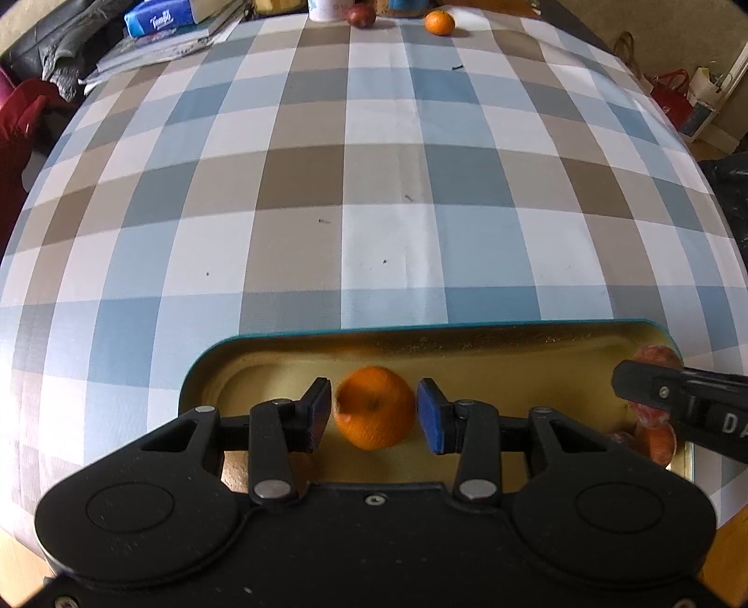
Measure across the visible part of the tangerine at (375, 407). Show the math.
Physical size: about 4.2 cm
Endpoints: (375, 365), (375, 450)
Apparent size = 450 - 365 = 85 px
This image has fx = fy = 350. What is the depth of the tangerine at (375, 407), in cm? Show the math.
Depth = focal length * physical size / apparent size = 350 * 4.2 / 85 = 17.3 cm
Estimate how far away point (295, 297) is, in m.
0.21
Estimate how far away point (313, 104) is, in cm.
27.9
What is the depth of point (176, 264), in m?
0.22
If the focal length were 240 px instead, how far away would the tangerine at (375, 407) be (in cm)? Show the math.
Depth = focal length * physical size / apparent size = 240 * 4.2 / 85 = 11.9 cm
